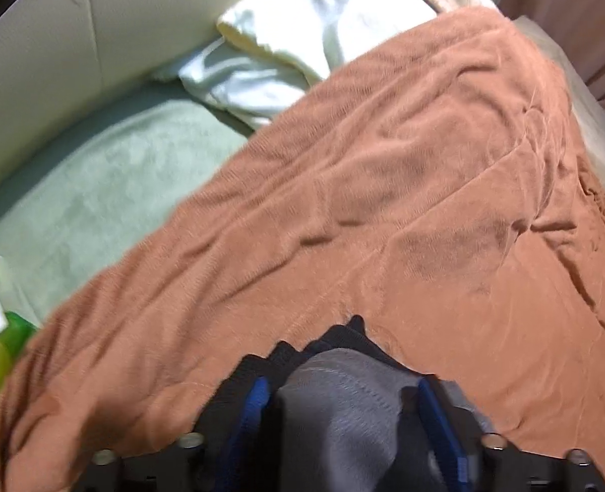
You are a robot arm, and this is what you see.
Distance from the surface at (201, 231) to the surface at (240, 300)?

5.2 centimetres

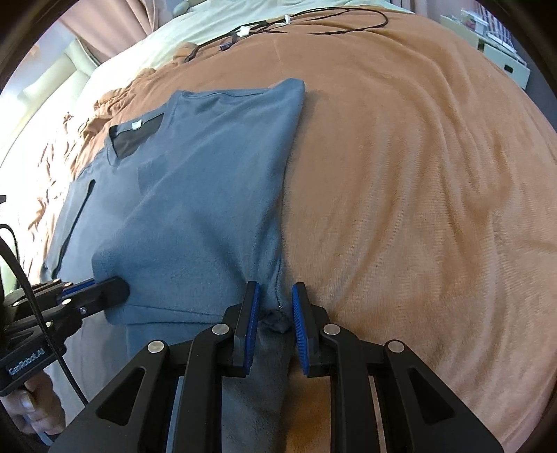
Distance from the surface at (257, 73) to the surface at (345, 411)?

28.7 centimetres

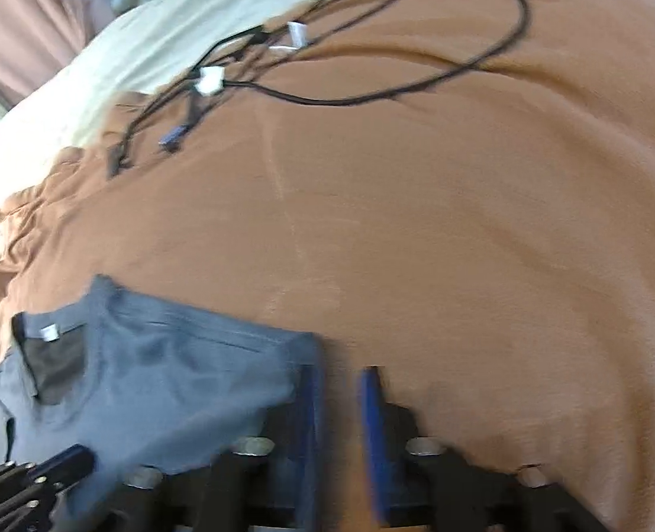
Distance from the surface at (297, 170) to the surface at (294, 286)?

6.6 centimetres

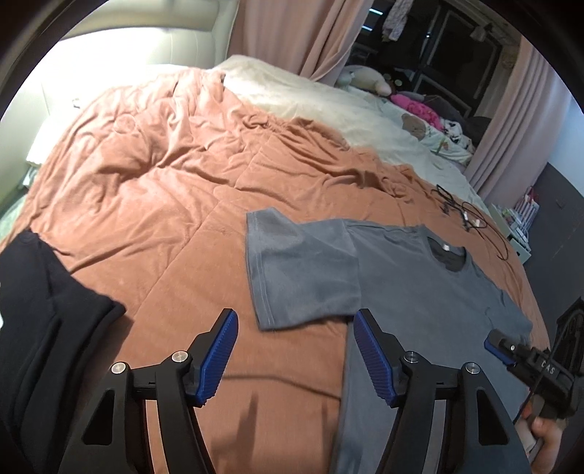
Distance from the surface at (372, 262) to the surface at (389, 112)?

127.3 centimetres

